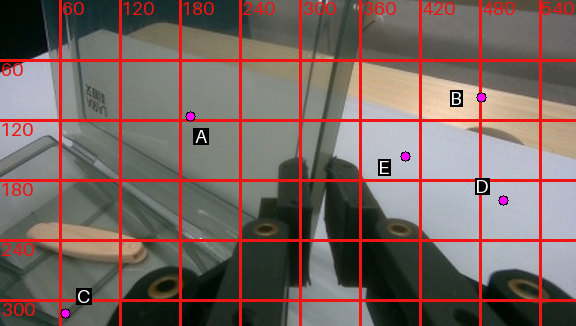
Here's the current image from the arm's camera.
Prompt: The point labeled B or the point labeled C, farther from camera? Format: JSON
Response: {"answer": "point labeled B"}

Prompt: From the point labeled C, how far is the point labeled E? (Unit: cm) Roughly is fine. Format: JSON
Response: {"answer_cm": 22}

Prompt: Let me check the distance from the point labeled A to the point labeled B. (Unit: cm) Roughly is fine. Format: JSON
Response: {"answer_cm": 26}

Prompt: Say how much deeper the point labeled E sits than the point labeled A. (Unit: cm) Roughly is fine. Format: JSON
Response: {"answer_cm": 4}

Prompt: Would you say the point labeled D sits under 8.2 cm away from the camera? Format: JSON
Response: {"answer": false}

